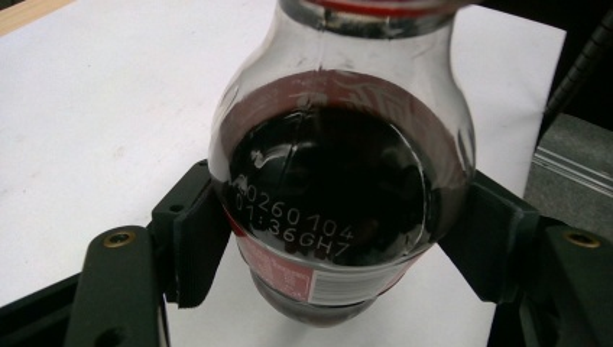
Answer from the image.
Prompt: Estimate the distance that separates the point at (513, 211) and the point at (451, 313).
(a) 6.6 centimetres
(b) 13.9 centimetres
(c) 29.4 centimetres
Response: b

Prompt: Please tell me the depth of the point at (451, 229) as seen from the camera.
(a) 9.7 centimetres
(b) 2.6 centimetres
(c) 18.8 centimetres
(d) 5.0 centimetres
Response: a

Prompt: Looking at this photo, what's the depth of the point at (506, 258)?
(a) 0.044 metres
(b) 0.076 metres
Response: b

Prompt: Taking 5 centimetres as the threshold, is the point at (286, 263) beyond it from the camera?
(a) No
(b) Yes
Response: b

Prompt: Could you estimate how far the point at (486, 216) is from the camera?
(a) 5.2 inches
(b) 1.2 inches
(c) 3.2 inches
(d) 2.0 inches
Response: c

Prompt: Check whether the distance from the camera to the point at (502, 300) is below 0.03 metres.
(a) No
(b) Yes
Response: a

